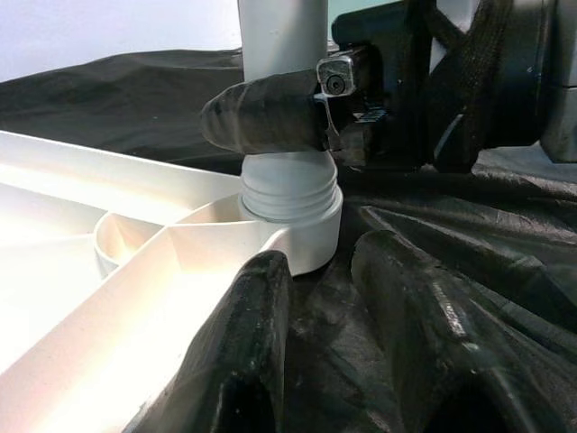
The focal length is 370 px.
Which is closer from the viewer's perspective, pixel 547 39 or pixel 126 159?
pixel 547 39

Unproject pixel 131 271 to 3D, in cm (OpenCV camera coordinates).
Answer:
(-6.1, 2.0, 13.7)

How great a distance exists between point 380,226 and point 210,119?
0.336 ft

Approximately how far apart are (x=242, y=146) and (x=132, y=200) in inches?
4.11

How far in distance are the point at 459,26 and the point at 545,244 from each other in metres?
0.136

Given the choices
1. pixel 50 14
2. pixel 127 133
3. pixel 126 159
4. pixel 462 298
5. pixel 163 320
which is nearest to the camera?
pixel 462 298

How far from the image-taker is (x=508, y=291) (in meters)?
0.159

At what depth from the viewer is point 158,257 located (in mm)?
151

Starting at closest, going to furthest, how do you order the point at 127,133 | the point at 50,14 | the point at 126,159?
the point at 126,159 < the point at 127,133 < the point at 50,14

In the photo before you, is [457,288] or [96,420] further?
[96,420]

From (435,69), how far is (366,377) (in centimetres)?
10.2

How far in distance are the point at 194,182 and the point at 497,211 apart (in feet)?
0.548

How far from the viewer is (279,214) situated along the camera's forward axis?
0.154m

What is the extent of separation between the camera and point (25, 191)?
0.189 m

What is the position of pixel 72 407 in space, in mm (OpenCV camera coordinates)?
(-70, 60, 116)

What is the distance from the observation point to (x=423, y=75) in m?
0.101

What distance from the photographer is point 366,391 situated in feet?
0.411

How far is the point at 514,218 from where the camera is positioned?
0.197 metres

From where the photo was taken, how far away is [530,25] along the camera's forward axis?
0.090 meters

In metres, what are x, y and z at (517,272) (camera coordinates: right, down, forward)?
(0.103, 0.025, 0.166)

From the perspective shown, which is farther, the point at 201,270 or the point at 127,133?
the point at 127,133

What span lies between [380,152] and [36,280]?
161 millimetres

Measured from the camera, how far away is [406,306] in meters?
0.068
